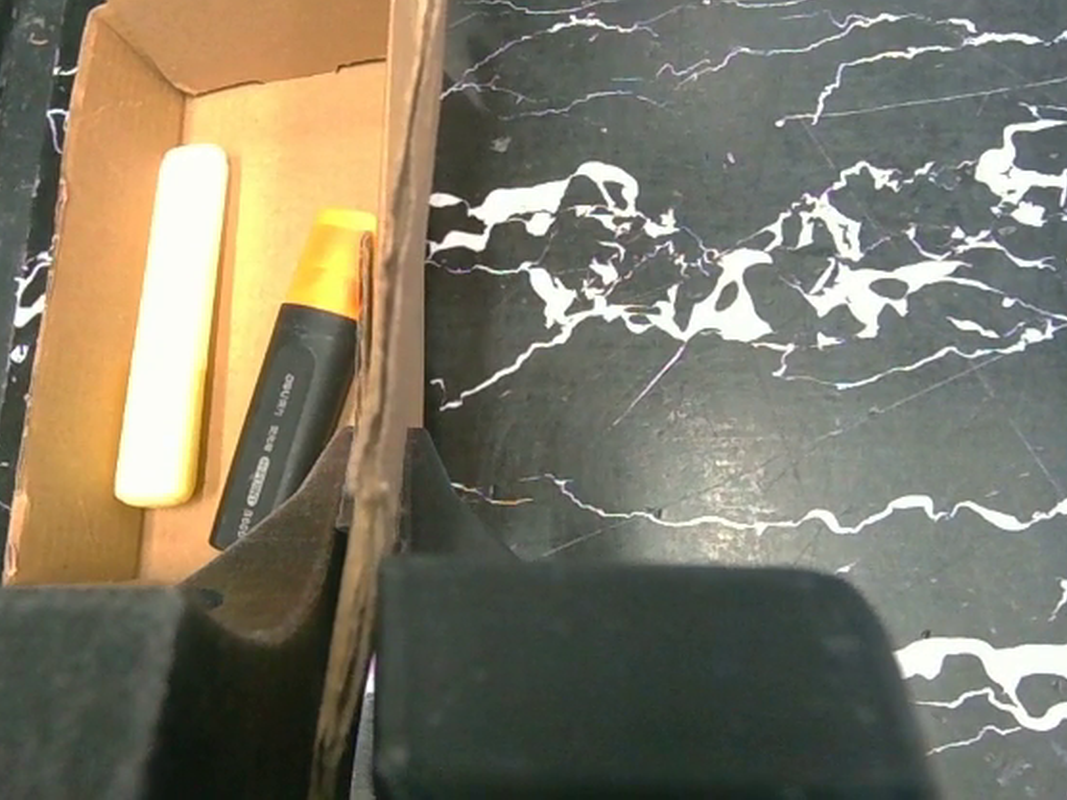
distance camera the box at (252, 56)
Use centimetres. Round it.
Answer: 27 cm.
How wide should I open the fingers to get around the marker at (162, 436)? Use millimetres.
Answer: 22 mm.
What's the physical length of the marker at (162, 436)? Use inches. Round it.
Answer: 5 in.
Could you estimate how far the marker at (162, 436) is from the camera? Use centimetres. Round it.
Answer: 24 cm.
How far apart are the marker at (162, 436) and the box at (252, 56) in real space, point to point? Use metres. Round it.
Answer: 0.13 m.
